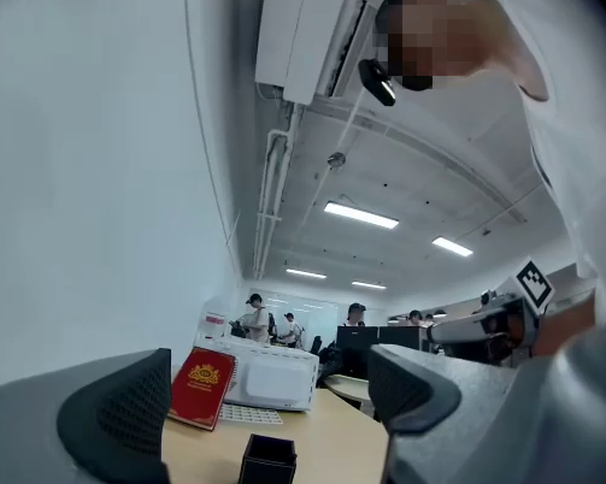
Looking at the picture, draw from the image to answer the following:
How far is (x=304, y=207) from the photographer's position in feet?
13.366

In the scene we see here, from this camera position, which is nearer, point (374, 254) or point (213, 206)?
point (213, 206)

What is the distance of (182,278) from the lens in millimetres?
1108

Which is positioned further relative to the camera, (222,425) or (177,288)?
(177,288)

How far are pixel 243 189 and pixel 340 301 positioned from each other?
14.175 feet

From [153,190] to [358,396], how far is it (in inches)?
62.99

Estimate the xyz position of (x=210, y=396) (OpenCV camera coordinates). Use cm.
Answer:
(-26.9, 47.1, 38.7)

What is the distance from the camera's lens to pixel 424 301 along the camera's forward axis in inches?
211.12

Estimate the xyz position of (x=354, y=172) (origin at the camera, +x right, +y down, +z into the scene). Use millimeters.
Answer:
(927, -1228, 3165)

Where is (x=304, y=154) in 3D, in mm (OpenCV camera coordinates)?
(45, -1433, 2884)

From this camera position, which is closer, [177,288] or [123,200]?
[123,200]

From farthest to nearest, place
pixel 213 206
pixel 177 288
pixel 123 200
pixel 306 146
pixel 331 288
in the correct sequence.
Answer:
1. pixel 331 288
2. pixel 306 146
3. pixel 213 206
4. pixel 177 288
5. pixel 123 200

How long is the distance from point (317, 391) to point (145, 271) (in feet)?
3.930

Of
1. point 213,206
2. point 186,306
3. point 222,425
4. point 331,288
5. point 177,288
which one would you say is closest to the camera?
point 222,425

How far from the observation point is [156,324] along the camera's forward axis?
776 millimetres

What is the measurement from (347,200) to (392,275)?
4.198 meters

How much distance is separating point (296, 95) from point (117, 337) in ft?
6.703

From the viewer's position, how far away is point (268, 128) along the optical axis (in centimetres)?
229.5

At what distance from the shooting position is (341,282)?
18.862 ft

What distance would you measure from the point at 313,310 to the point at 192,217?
4.613 m

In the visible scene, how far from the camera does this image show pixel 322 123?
7.766 feet

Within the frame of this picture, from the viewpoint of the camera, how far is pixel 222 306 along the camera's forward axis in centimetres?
177.8

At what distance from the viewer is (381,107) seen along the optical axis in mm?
1860
